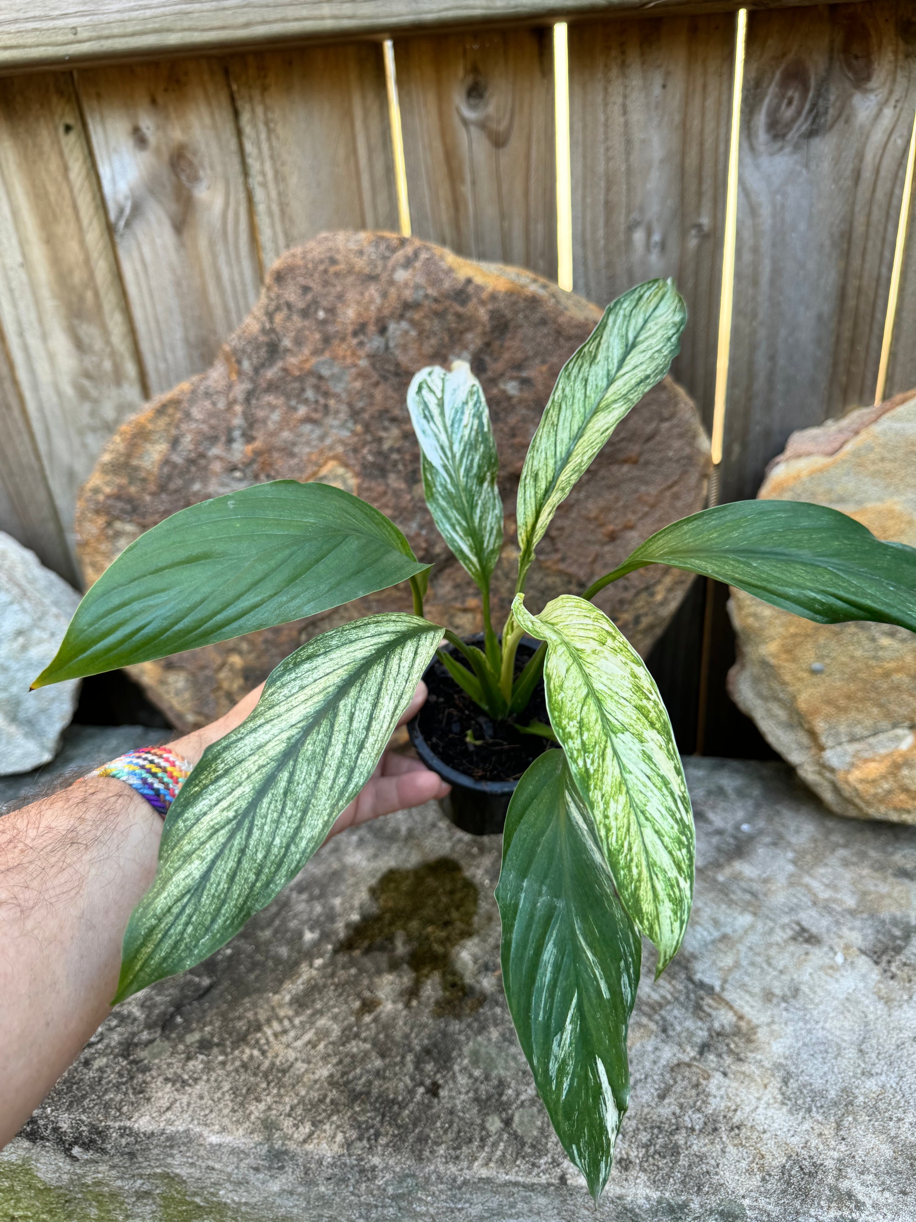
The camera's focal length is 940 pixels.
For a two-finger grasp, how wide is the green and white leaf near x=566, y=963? 7 cm
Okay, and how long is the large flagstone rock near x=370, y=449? 45 cm
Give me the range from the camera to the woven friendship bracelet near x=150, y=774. 55 cm
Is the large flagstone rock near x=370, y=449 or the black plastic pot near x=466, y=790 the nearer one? the black plastic pot
